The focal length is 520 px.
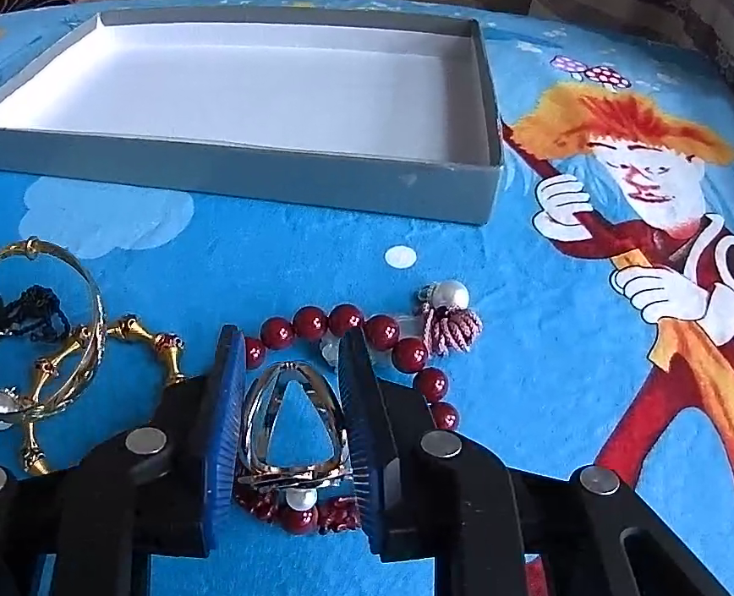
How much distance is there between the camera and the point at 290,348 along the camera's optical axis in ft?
0.59

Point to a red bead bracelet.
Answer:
[374,326]

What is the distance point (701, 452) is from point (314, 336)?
0.497ft

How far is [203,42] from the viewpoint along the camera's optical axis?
33.2 centimetres

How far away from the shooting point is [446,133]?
0.882ft

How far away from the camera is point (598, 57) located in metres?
0.35

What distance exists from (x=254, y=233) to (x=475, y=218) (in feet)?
0.32

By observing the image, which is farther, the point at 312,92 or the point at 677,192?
the point at 312,92

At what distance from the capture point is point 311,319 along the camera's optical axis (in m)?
0.17

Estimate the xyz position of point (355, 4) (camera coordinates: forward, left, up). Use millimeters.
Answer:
(377, 3, 237)

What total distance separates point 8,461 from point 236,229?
13.5cm

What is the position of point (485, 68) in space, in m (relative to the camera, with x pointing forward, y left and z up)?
(0.265, -0.069, 0.124)

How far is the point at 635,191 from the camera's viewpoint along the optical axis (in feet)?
0.81

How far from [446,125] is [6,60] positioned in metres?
0.36

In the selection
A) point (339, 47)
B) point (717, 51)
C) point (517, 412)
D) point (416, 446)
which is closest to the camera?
point (416, 446)

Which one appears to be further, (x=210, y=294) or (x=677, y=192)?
(x=677, y=192)

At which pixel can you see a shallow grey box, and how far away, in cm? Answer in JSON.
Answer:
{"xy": [234, 166], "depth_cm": 21.6}

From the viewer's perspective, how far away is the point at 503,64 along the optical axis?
1.077ft

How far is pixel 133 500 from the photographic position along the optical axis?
0.205 ft

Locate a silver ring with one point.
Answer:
(289, 432)
